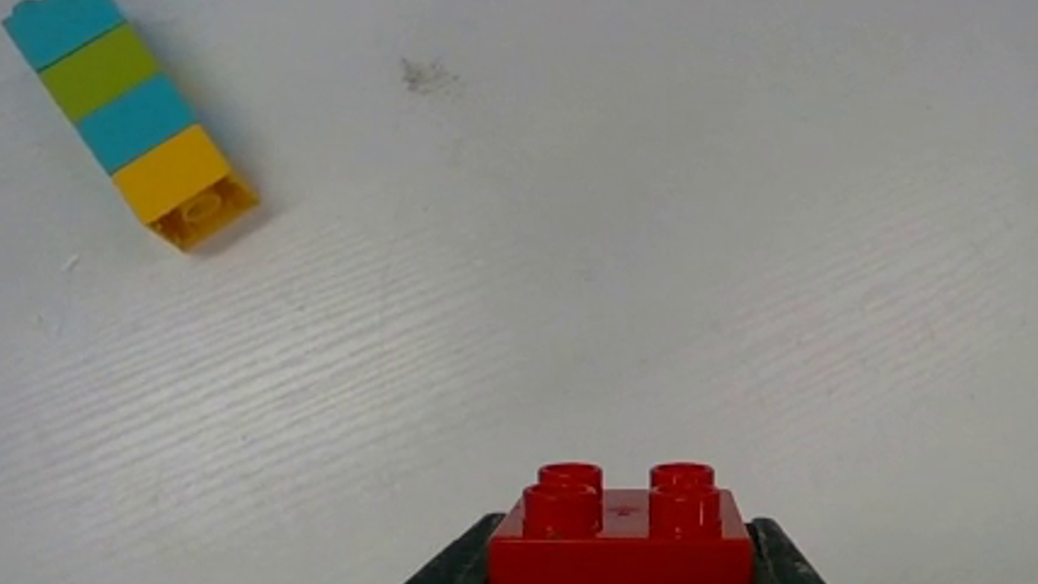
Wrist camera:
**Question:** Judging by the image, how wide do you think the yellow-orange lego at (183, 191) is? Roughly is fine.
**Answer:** 3 cm

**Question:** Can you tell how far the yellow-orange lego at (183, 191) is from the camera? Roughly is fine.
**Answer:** 29 cm

